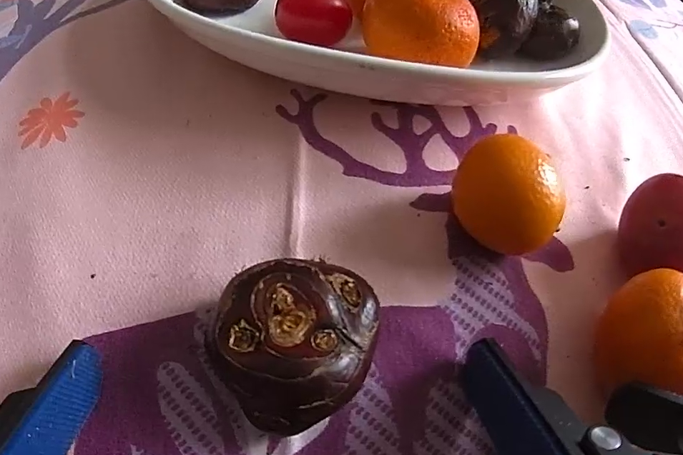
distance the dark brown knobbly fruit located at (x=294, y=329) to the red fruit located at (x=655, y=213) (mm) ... 124
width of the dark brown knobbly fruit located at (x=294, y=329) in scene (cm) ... 3.7
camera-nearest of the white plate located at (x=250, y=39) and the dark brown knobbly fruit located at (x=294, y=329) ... dark brown knobbly fruit
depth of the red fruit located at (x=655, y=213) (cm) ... 10.6
